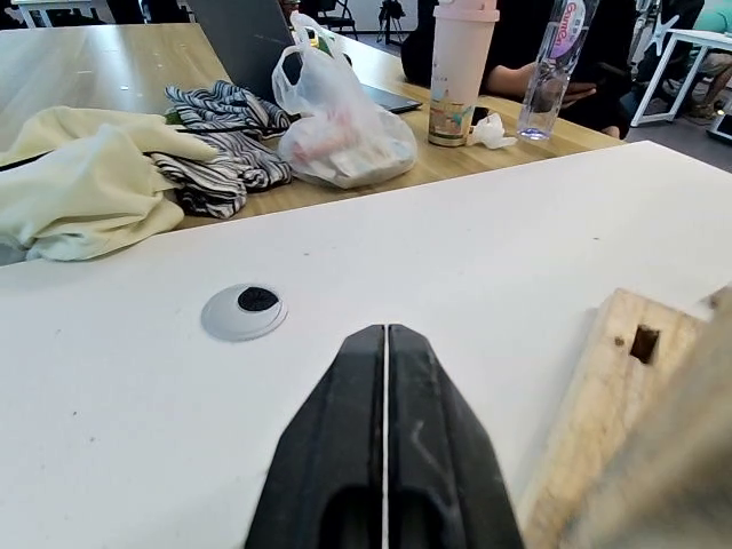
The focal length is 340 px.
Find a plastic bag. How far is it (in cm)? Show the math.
Location: (347, 143)
Opposite edges: (278, 151), (360, 84)
Size in pixels = √((360 − 278)² + (151 − 84)²) = 106 px
Physical size ≈ 12.4 cm
Depth = focal length × physical size ÷ size in pixels = 340 × 12.4 ÷ 106 = 39.8 cm
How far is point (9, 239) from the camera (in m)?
0.27
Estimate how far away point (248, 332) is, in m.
0.24
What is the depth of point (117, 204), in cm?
27.8
